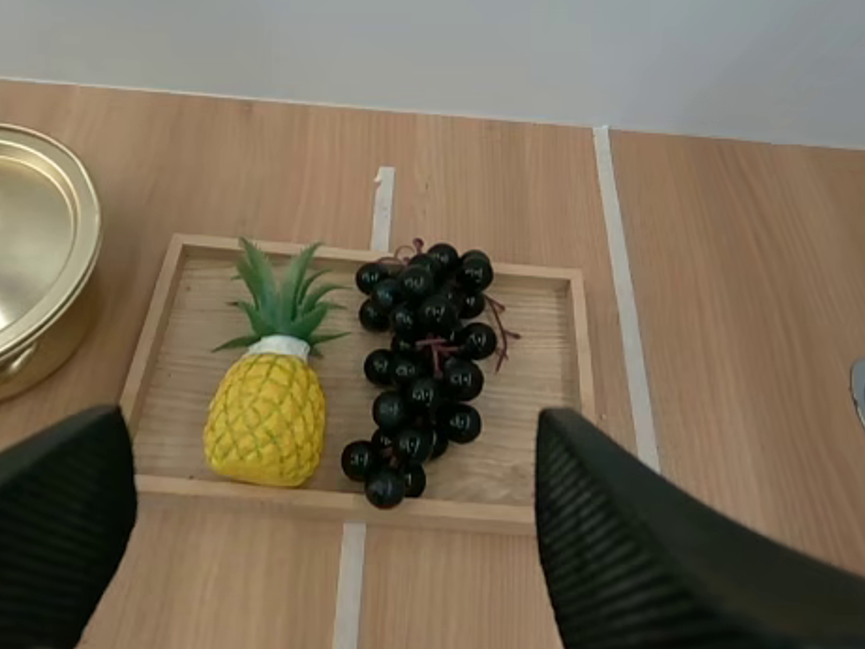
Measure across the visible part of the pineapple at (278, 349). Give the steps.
Physical span ≈ 12.3 cm
Edge pixels: (255, 483), (295, 258)
Span in pixels = sqrt((295 - 255)^2 + (483 - 258)^2) = 229 px
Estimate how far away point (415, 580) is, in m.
0.37
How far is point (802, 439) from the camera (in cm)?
42.9
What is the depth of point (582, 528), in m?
0.09
